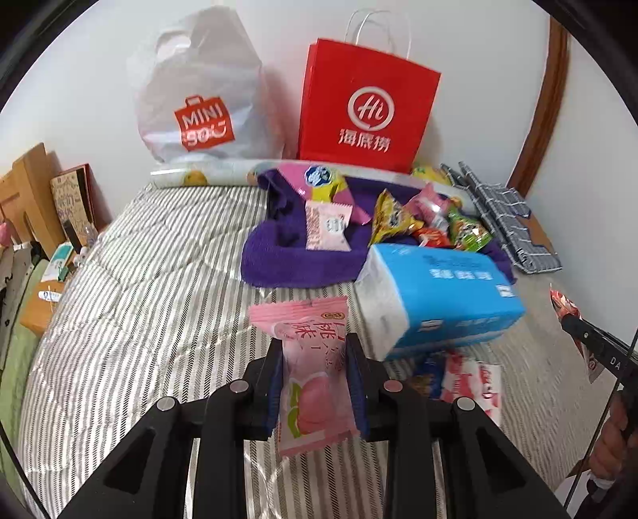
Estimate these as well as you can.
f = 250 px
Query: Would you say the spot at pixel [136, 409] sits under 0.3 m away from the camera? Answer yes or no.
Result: Yes.
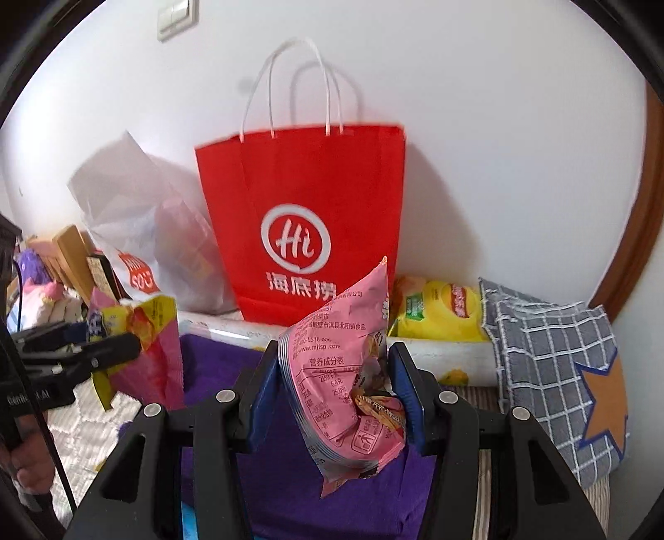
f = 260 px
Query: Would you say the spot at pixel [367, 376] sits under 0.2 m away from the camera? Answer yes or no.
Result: Yes.
